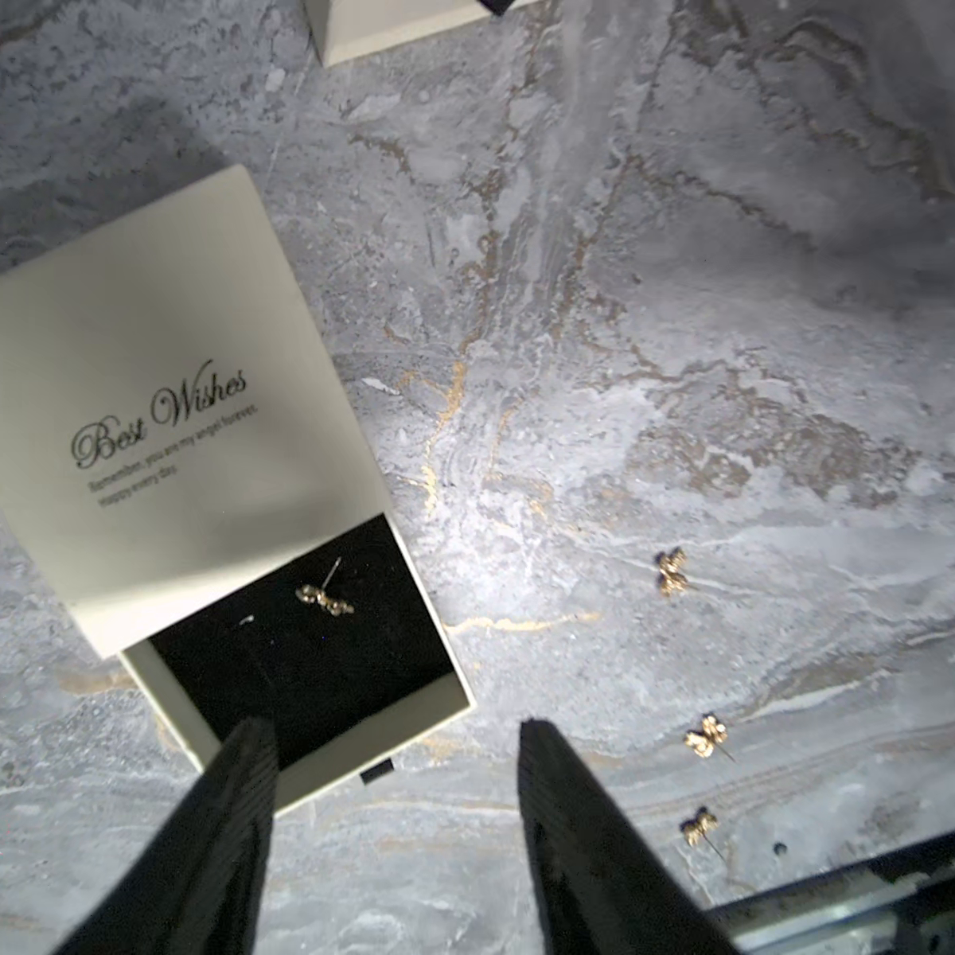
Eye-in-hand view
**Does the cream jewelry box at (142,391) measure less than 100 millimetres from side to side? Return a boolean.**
True

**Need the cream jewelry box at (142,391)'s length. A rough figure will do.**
Approximately 145 millimetres

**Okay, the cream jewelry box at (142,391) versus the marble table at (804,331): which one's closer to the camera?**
The cream jewelry box

